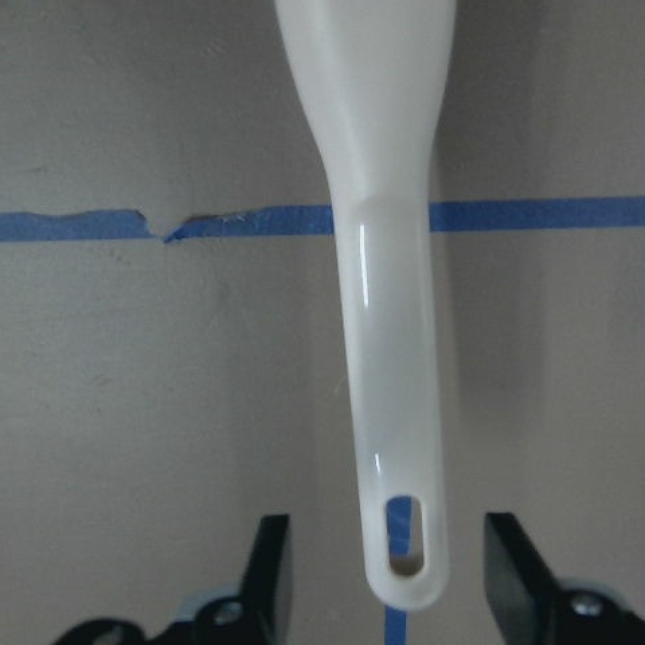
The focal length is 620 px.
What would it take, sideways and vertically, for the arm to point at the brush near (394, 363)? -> right: 1 millimeter; up: 49 millimeters
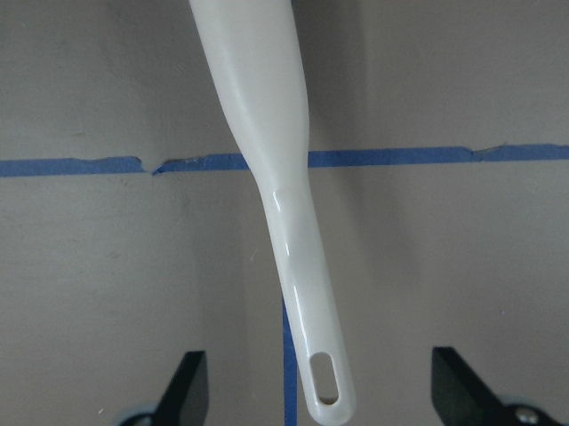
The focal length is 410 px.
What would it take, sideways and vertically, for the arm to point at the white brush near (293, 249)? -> left: 9 millimeters; up: 39 millimeters
